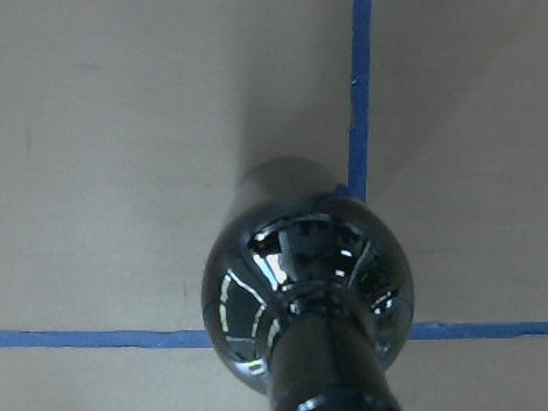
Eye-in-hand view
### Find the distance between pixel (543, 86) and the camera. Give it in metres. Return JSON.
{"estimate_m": 0.350}

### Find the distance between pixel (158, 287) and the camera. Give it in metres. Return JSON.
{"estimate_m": 0.365}

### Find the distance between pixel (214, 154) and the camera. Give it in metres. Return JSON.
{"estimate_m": 0.352}

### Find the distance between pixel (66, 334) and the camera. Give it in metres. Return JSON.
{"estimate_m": 0.369}

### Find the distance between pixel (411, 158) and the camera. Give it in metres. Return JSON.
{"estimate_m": 0.355}

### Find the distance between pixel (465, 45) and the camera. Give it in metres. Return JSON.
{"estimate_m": 0.345}

